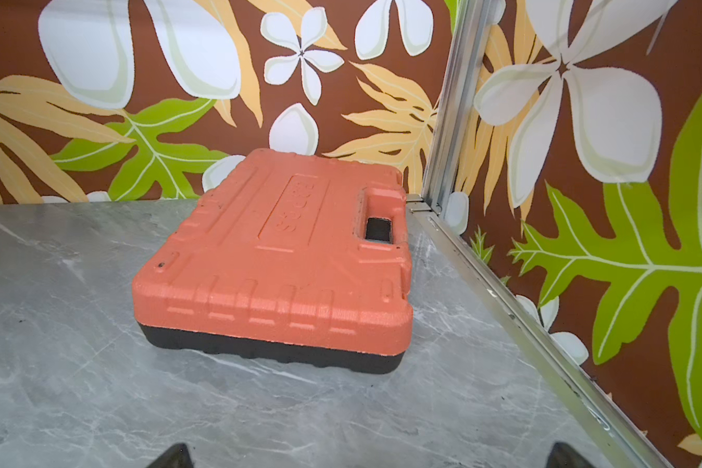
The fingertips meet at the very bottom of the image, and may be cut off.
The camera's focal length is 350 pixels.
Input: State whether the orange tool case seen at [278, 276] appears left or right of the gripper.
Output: left
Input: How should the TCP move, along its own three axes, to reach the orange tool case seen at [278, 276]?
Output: left: 2.4 inches; down: 1.2 inches; forward: 6.0 inches
